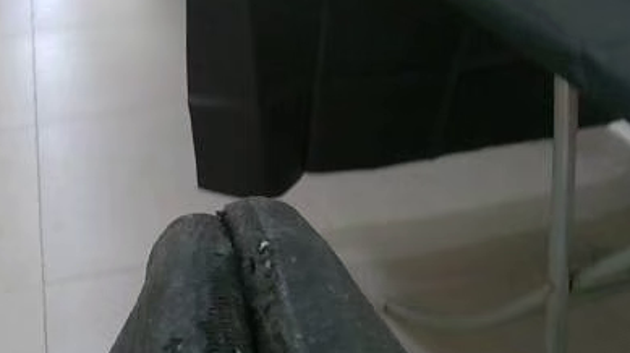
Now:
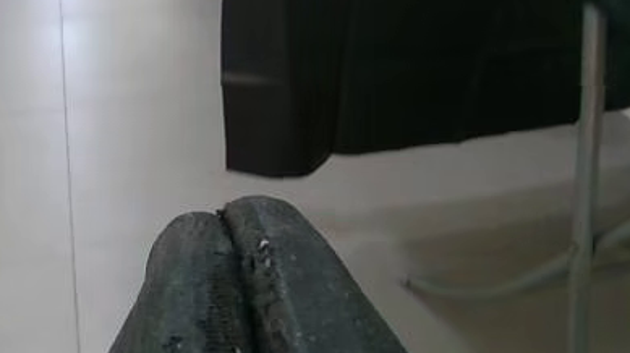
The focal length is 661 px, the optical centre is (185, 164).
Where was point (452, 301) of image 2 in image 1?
[432, 327]
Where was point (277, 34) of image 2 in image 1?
[243, 61]
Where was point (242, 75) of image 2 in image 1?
[208, 98]
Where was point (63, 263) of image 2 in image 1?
[33, 294]
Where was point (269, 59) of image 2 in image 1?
[236, 85]
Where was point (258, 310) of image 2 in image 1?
on the gripper
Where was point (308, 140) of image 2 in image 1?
[280, 165]
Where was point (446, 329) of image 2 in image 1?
out of view
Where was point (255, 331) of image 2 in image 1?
on the gripper
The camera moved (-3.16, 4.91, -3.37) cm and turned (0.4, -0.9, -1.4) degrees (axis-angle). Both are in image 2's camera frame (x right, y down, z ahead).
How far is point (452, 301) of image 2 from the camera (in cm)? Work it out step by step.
In image 1: (432, 327)
Lens distortion: small
With the camera's turn undone = (432, 327) rotated by (-0.4, 0.9, 1.4) degrees = (440, 339)
Parallax in y = 339 - 301 = 38 px
Pixels from centre = 339 - 164 = 175 px
Depth = (focal length · move down - pixels from centre · move ahead) / parallax = (661 · 4.91 - 175 · (-3.37)) / 38 = (3245.51 - (-589.75)) / 38 = 3835.26 / 38 = 100.9 cm
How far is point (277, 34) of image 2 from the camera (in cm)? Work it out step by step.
In image 1: (243, 61)
Lens distortion: small
With the camera's turn undone = (243, 61) rotated by (-0.4, 0.9, 1.4) degrees = (256, 67)
Parallax in y = 67 - 34 = 33 px
Pixels from centre = 67 - 164 = -97 px
Depth = (focal length · move down - pixels from centre · move ahead) / parallax = (661 · 4.91 - (-97) · (-3.37)) / 33 = (3245.51 - 326.89) / 33 = 2918.62 / 33 = 88.4 cm
